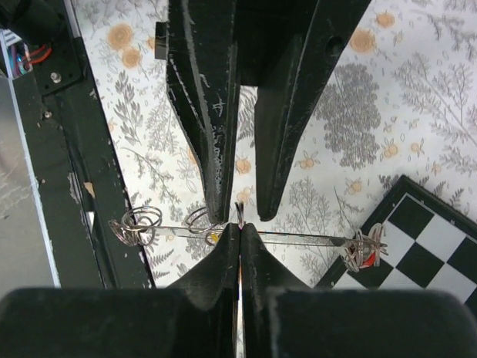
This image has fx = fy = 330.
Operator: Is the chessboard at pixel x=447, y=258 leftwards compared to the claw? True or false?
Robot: false
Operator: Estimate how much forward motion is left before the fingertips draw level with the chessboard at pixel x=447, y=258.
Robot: 3.2 in
